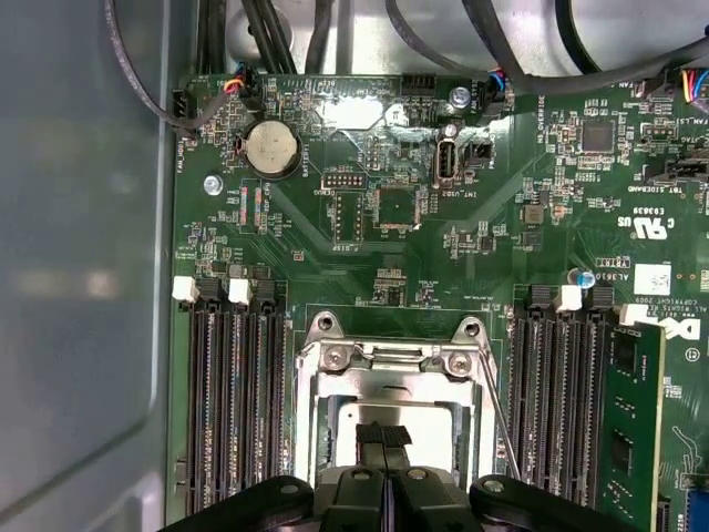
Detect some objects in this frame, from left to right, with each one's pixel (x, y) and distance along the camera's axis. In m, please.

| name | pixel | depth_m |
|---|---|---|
| black RAM slot | [195, 436] | 0.172 |
| black cable | [203, 28] | 0.185 |
| black cable | [221, 26] | 0.186 |
| black RAM slot | [223, 378] | 0.171 |
| black RAM slot | [248, 438] | 0.172 |
| black cable | [257, 27] | 0.180 |
| black RAM slot | [273, 335] | 0.169 |
| black cable | [275, 21] | 0.181 |
| black cable | [317, 48] | 0.183 |
| black RAM slot | [517, 357] | 0.164 |
| black RAM slot | [535, 325] | 0.163 |
| black RAM slot | [542, 473] | 0.164 |
| black RAM slot | [558, 374] | 0.162 |
| black cable | [569, 82] | 0.156 |
| black cable | [571, 39] | 0.167 |
| black RAM slot | [572, 333] | 0.160 |
| green motherboard | [574, 229] | 0.164 |
| black RAM slot | [603, 327] | 0.158 |

